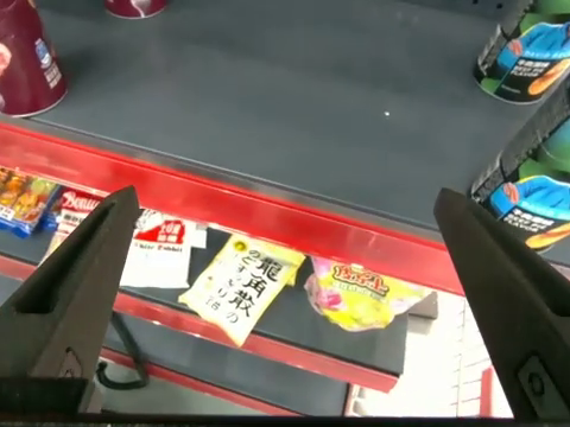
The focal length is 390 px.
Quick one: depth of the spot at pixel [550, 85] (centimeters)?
35.6 cm
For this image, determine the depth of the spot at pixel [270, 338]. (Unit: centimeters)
66.1 cm
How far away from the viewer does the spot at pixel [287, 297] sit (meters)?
0.696 m
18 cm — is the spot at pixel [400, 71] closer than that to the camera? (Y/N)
N
